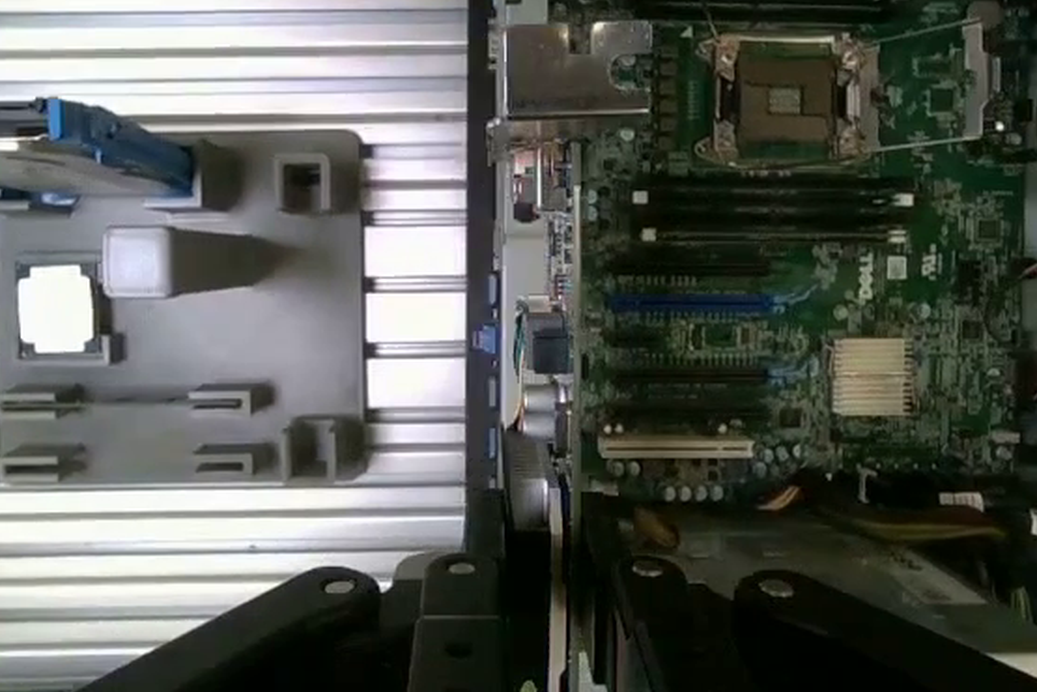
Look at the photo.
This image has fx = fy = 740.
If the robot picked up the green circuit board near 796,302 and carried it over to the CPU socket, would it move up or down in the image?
up
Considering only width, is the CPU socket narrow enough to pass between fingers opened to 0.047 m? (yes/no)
No.
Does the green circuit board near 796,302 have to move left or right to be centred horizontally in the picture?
left
